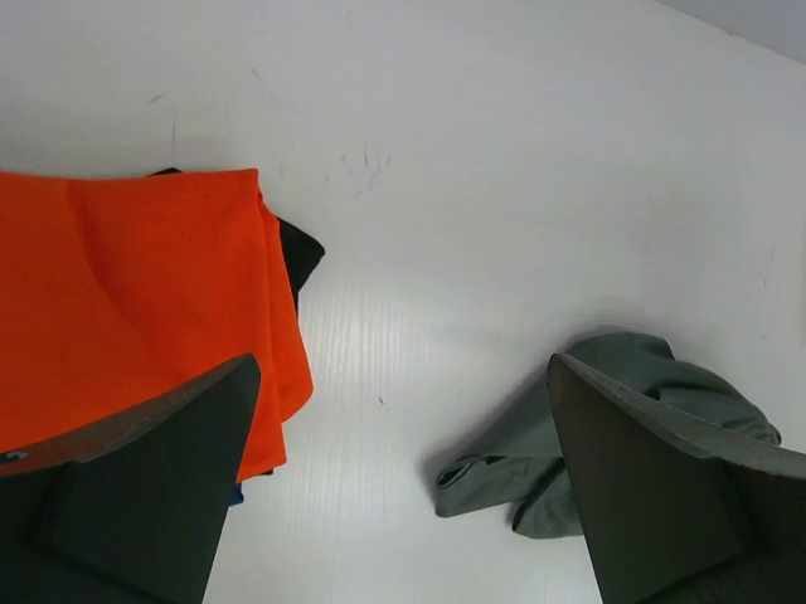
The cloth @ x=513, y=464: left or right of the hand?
right
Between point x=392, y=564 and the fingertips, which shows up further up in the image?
the fingertips
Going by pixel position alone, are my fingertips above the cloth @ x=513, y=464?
yes
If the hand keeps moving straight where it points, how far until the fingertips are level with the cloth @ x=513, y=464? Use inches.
4.0 inches
